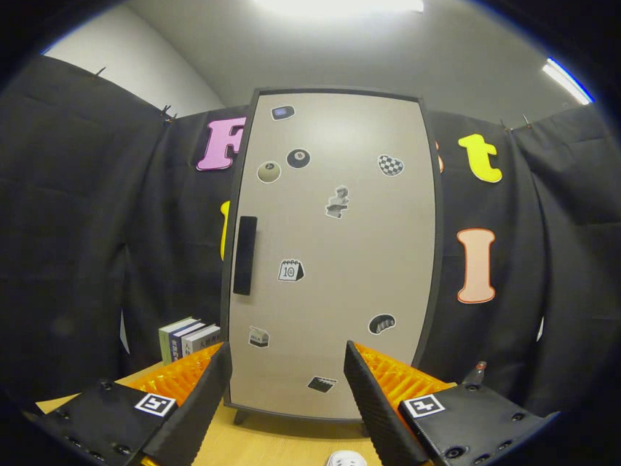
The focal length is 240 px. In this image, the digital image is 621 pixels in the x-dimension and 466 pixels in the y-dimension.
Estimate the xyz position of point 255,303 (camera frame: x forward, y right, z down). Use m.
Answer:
(0.391, -0.096, 0.141)

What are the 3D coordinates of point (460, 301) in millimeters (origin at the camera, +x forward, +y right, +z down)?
(766, 595, 291)

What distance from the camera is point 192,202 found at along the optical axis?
0.893 metres

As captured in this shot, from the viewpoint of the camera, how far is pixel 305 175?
1.339ft

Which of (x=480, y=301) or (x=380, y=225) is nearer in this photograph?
(x=380, y=225)

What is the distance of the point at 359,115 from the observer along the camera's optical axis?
1.384ft

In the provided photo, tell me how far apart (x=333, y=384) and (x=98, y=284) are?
39.90 inches

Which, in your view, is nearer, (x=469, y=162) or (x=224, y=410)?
(x=224, y=410)

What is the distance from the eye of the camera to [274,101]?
17.70 inches

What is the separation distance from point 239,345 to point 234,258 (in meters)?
0.193

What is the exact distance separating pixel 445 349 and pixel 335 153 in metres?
0.915

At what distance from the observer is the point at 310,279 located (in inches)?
15.23

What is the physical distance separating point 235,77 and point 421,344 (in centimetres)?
270.0

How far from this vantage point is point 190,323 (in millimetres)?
616

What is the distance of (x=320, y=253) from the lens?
389mm

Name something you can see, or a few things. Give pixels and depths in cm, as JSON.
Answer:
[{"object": "cabinet door", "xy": [333, 272], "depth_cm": 38.4}]

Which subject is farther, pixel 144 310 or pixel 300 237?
pixel 144 310

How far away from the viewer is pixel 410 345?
0.352m
